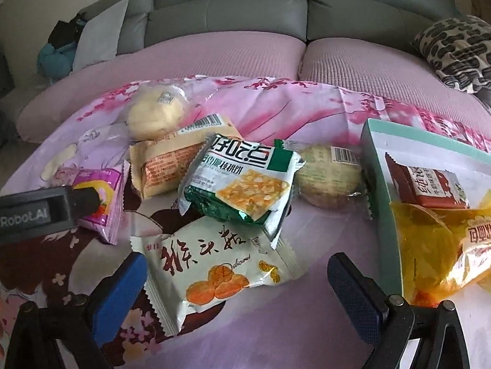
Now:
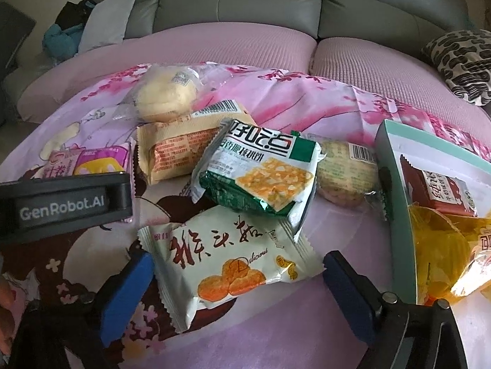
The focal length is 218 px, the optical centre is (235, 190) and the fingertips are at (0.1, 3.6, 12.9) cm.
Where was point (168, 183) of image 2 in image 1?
[161, 197]
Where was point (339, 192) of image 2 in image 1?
[321, 196]
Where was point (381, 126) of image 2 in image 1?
[365, 125]
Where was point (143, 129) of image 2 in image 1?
[135, 148]
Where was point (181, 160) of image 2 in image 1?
[170, 175]
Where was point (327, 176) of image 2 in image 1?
[308, 182]
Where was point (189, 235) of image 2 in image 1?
[177, 245]
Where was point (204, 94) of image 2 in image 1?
[190, 110]
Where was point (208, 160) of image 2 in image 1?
[192, 175]
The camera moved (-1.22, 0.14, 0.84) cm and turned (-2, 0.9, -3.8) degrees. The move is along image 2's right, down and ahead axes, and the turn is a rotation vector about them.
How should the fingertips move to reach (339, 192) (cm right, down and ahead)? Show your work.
In image 1: (321, 196)
Lens distortion: too large to triangulate
Estimated depth ≈ 12.7 cm
Right of the camera ≈ 6.6 cm
Down from the camera ≈ 0.2 cm
Offset = (right, down, depth) − fingertips = (6.6, 0.2, 12.7) − (0.1, 3.6, 12.9) = (6.5, -3.4, -0.2) cm
Between the fingers? no
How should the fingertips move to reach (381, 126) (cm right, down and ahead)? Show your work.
In image 1: (365, 125)
Lens distortion: too large to triangulate
Estimated depth ≈ 15.2 cm
Right of the camera ≈ 12.6 cm
Down from the camera ≈ -5.5 cm
Offset = (right, down, depth) − fingertips = (12.6, -5.5, 15.2) − (0.1, 3.6, 12.9) = (12.5, -9.1, 2.3) cm
Between the fingers? no
